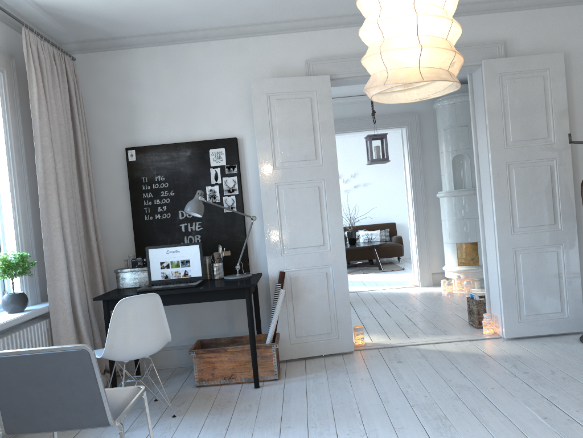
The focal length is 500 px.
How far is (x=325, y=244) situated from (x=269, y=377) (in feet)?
3.84

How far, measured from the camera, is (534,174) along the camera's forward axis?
4.20 metres

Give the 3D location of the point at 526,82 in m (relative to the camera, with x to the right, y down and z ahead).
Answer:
(1.94, -1.20, 4.18)

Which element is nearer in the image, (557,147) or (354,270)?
(557,147)

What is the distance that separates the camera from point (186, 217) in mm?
4278

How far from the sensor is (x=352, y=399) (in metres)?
3.25

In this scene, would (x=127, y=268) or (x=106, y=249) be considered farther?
(x=106, y=249)

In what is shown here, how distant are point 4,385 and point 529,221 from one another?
3888mm

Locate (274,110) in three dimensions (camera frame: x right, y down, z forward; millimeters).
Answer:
(-138, -965, 4157)

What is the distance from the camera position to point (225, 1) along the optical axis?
371 cm

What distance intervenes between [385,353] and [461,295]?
258cm

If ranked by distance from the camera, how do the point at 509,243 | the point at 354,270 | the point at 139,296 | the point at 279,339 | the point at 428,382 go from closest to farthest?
the point at 139,296
the point at 428,382
the point at 279,339
the point at 509,243
the point at 354,270

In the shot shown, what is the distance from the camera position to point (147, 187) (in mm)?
4280

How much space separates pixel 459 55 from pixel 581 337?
131 inches

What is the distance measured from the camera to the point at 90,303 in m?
3.88

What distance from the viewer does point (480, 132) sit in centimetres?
440

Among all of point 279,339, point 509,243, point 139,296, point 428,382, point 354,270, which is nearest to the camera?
point 139,296

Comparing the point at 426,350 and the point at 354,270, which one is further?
the point at 354,270

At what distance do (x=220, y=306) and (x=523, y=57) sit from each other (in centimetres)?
329

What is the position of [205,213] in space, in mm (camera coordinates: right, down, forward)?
(-726, -124, 4277)

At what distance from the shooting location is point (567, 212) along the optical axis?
421 centimetres

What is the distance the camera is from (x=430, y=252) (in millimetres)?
7345

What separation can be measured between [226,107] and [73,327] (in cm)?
212
